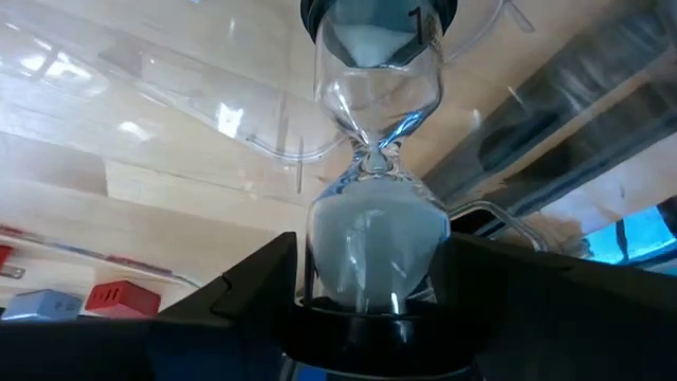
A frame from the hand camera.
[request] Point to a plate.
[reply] Can't see any plate.
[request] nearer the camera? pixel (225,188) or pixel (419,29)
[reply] Pixel (419,29).
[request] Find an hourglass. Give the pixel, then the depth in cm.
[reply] (369,159), 9.3 cm
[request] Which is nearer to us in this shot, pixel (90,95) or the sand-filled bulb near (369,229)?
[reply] The sand-filled bulb near (369,229).
